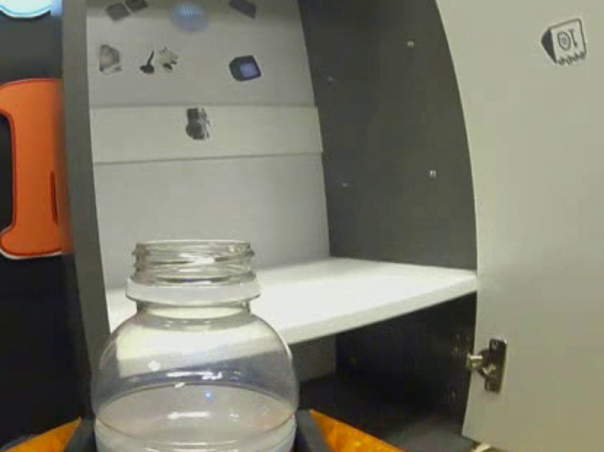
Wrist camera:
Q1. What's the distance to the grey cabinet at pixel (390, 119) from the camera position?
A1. Depth: 528 millimeters.

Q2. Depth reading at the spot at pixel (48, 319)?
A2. Estimated at 595 millimeters.

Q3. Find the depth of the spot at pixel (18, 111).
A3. Approximately 566 millimeters.

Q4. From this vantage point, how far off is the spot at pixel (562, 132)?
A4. Estimated at 329 millimeters.

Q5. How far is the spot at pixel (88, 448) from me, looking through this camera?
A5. Close to 114 millimeters.

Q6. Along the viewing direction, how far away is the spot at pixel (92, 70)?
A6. Depth: 501 millimeters.

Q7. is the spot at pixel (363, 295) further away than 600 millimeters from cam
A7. no

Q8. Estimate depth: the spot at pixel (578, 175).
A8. I'd say 321 millimeters.

